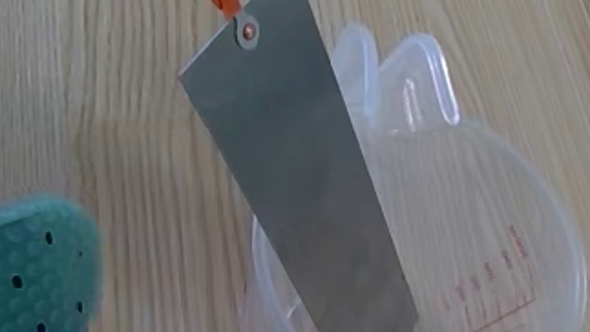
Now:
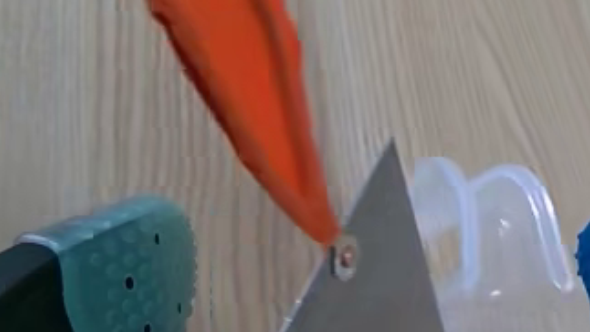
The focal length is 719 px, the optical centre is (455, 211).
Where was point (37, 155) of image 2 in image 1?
[18, 43]
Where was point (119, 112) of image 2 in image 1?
[89, 9]
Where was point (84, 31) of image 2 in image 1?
out of view
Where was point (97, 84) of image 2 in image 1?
out of view
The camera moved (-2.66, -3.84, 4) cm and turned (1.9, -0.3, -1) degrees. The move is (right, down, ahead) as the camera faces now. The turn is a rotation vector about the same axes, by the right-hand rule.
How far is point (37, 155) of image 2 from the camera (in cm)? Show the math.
In image 1: (18, 43)
Lens distortion: too large to triangulate
Depth by eye ~ 22.4 cm
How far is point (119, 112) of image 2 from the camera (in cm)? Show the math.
In image 1: (89, 9)
Lens distortion: small
With the camera's turn undone = (89, 9) rotated by (-1.9, 0.3, 1) degrees = (100, 29)
Shift in y = 29 - 112 = -83 px
Pixels from centre = 29 - 211 = -182 px
Depth = (focal length * move down - pixels from centre * move ahead) / shift = (719 * (-3.84) - (-182) * 4) / (-83) = (-2760.96 - (-728)) / (-83) = -2032.96 / (-83) = 24.5 cm
